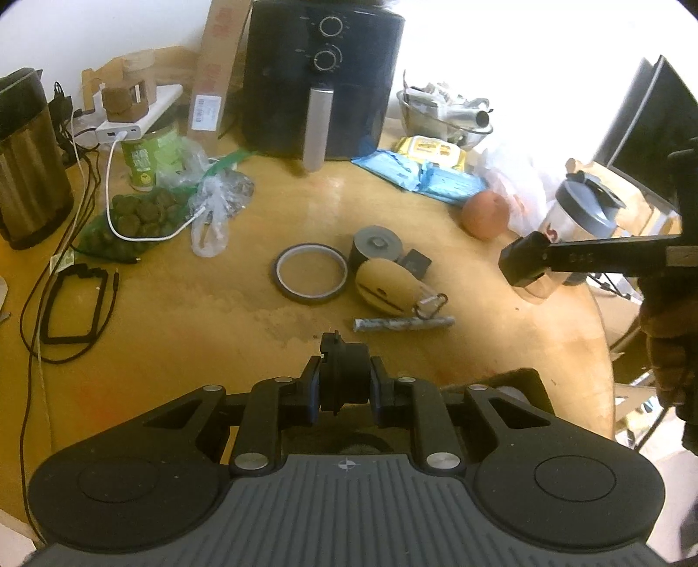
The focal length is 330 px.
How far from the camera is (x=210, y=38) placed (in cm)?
31.8

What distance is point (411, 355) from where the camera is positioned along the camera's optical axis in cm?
33.7

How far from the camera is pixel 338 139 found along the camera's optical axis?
1.659ft

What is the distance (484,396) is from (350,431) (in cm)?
19.6

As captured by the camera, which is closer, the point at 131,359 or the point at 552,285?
the point at 131,359

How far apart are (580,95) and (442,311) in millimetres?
983

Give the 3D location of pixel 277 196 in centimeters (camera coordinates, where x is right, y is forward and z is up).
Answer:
(-10.2, 46.1, 14.1)

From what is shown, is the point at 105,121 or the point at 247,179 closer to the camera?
the point at 105,121

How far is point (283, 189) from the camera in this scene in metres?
0.473

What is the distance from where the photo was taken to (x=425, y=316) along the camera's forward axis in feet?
1.093

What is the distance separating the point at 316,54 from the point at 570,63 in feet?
2.809

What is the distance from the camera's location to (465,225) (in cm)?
47.9

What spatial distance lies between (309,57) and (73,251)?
416mm

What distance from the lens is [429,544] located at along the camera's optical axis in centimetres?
3.9

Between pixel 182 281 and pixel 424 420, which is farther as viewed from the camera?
pixel 182 281

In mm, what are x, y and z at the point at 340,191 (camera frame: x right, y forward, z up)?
(-8, 493, 155)

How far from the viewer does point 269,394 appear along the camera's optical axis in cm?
9.2
